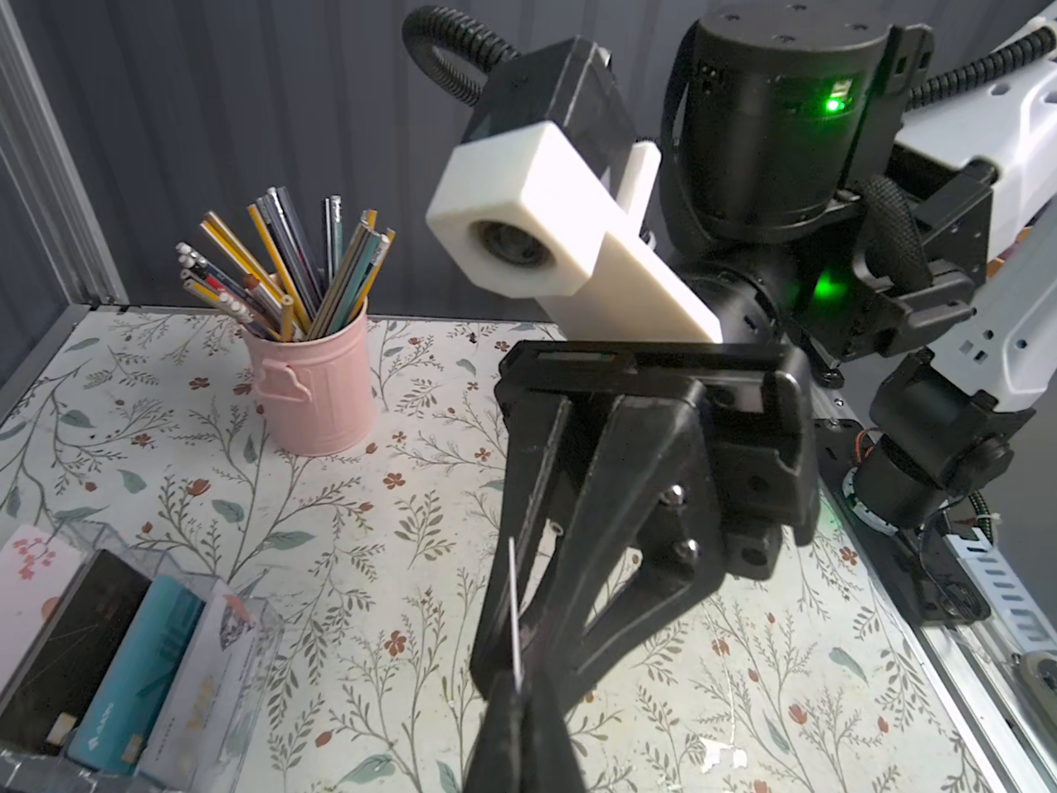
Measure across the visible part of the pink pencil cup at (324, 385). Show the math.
True size ≈ 8.4 cm
Edges: (259, 398), (369, 377)
Apparent size = √((369 − 259)² + (398 − 377)²) = 112 px
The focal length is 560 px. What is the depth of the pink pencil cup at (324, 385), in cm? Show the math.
Depth = focal length × true size / apparent size = 560 × 8.4 / 112 = 42.0 cm
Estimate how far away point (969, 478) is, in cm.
40.3
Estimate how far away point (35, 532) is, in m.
0.288
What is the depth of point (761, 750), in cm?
35.0
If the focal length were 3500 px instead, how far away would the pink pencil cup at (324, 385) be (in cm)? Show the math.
Depth = focal length × true size / apparent size = 3500 × 8.4 / 112 = 262.5 cm
